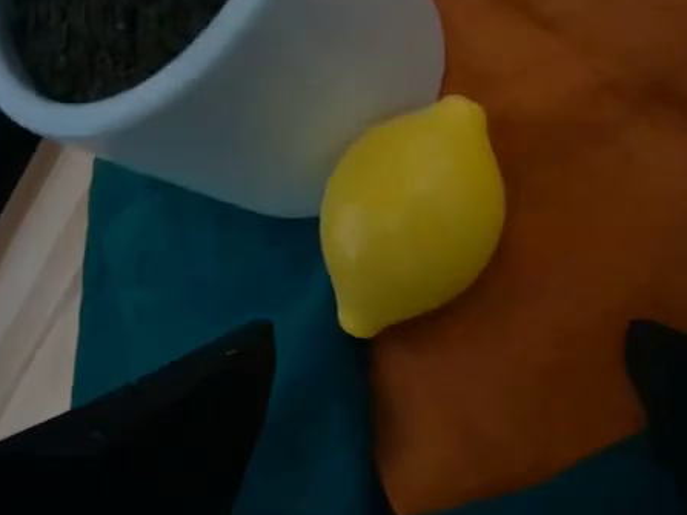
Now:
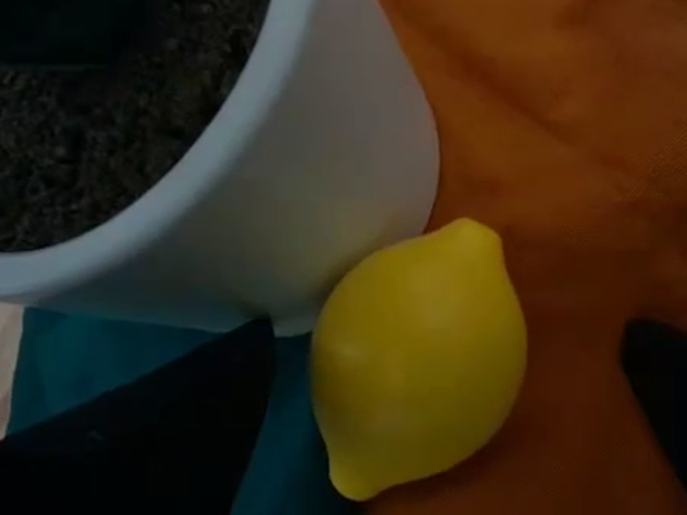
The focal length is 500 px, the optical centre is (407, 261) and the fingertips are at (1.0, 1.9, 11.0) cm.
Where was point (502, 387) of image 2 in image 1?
[485, 235]
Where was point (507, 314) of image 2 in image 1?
[488, 177]
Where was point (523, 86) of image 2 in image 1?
out of view
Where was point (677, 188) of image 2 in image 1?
[649, 68]
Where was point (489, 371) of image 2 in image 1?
[472, 218]
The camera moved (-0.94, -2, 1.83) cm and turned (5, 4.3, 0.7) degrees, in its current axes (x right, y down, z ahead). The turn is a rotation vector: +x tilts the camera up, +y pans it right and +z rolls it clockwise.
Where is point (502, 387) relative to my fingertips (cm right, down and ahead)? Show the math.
Same point in image 1: (485, 235)
Lens distortion: small
Without the rotation = (485, 235) rotated by (-5, -4.3, -0.7) degrees = (447, 278)
Shift in y = 278 - 387 = -109 px
Pixels from centre = 278 - 261 = 17 px
Depth = (focal length · move down - pixels from centre · move ahead) / shift = (500 · (-2) - 17 · 1.83) / (-109) = (-1000 - 31.11) / (-109) = -1031.11 / (-109) = 9.5 cm
Right of the camera = (x - centre x) · depth / focal length = (502 - 407) · 9.5 / 500 = 1.8 cm
Down from the camera = (y - centre y) · depth / focal length = (387 - 261) · 9.5 / 500 = 2.4 cm
Offset = (right, down, depth) - fingertips = (1.8, 2.4, 9.5) - (1.0, 1.9, 11.0) = (0.8, 0.5, -1.5) cm
Would the fingertips close on that exact spot? yes
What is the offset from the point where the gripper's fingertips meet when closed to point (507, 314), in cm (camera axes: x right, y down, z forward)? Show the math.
Same point in image 1: (488, 177)
Lens distortion: small
Without the rotation = (488, 177) rotated by (-5, -4.3, -0.7) degrees = (448, 221)
Shift in y = 221 - 314 = -93 px
Pixels from centre = 221 - 261 = -40 px
Depth = (focal length · move down - pixels from centre · move ahead) / shift = (500 · (-2) - (-40) · 1.83) / (-93) = (-1000 - (-73.2)) / (-93) = -926.8 / (-93) = 10.0 cm
Right of the camera = (x - centre x) · depth / focal length = (507 - 407) · 10.0 / 500 = 2.0 cm
Down from the camera = (y - centre y) · depth / focal length = (314 - 261) · 10.0 / 500 = 1.1 cm
Offset = (right, down, depth) - fingertips = (2.0, 1.1, 10.0) - (1.0, 1.9, 11.0) = (1.0, -0.8, -1.0) cm
Would the fingertips close on that exact spot? maybe
